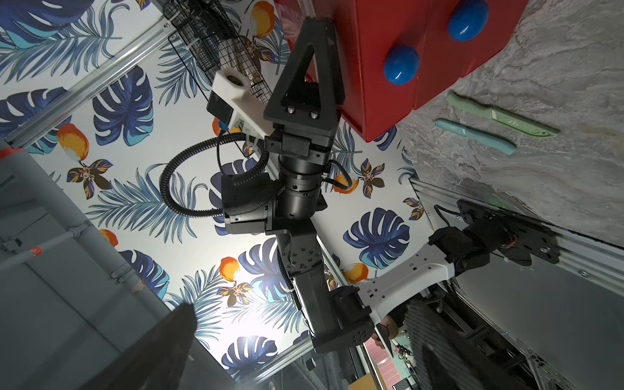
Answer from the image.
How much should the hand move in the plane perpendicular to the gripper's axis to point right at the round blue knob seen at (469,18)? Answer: Right 14.5cm, then up 12.9cm
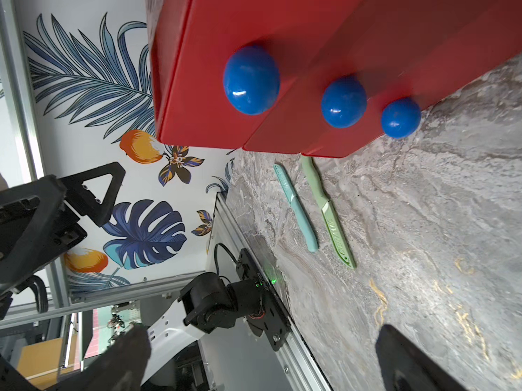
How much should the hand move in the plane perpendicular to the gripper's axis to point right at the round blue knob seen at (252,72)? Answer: Left 0.7cm, then up 9.1cm
